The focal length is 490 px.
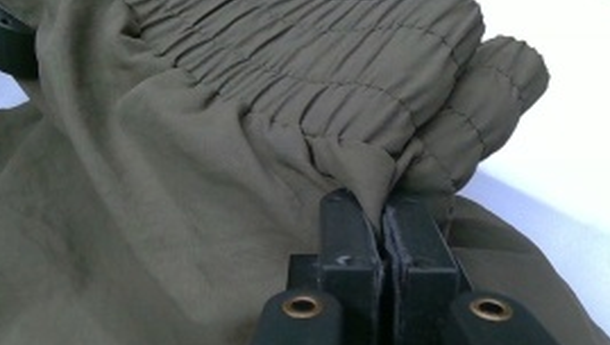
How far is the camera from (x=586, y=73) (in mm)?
259

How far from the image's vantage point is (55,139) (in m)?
0.26

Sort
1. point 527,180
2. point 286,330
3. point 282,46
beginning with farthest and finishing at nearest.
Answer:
point 527,180 → point 282,46 → point 286,330

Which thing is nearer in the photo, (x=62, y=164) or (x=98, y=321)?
(x=98, y=321)

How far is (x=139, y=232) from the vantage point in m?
0.17

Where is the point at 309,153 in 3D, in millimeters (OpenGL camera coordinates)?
(1, 5, -129)

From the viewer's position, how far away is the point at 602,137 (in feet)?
0.74

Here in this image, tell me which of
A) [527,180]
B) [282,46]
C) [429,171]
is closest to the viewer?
[429,171]

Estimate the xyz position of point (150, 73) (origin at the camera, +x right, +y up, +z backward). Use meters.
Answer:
(-0.055, 0.035, -0.178)

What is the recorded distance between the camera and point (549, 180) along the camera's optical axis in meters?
0.21

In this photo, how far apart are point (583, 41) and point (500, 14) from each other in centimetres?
5.4

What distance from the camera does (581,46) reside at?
0.900 ft

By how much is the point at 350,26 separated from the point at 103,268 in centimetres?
14.0

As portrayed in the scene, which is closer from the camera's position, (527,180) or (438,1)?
(438,1)

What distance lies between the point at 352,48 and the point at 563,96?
15.8 centimetres

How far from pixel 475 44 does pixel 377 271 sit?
7.6cm

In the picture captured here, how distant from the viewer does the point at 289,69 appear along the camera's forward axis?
15.6 cm

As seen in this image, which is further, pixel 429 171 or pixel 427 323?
pixel 429 171

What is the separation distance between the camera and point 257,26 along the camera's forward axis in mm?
173

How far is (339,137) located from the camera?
121 millimetres

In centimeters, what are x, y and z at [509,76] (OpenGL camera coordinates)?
(5.3, 2.5, -12.8)

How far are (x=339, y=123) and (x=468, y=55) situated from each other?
3.8 cm

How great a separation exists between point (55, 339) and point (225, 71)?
120 millimetres
